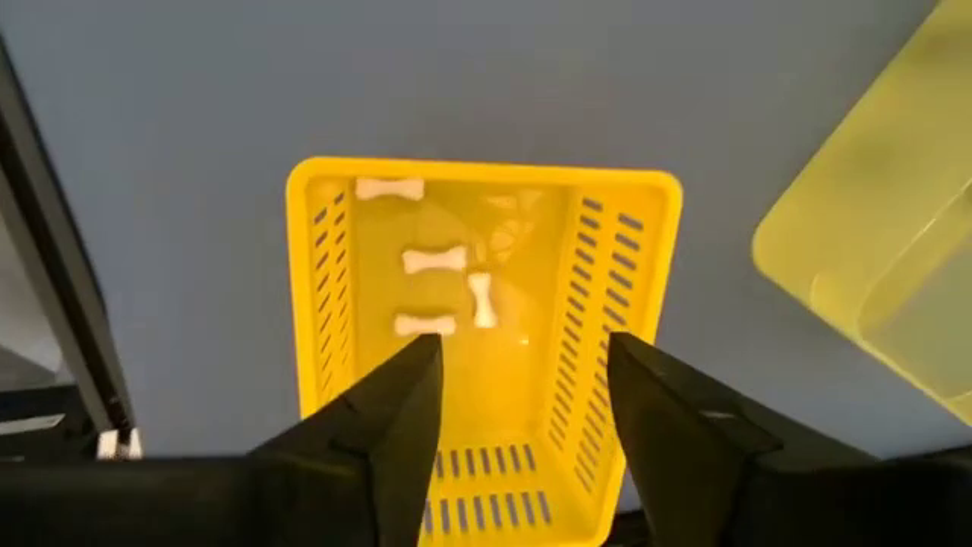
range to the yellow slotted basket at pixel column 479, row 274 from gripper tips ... 9.9 centimetres.
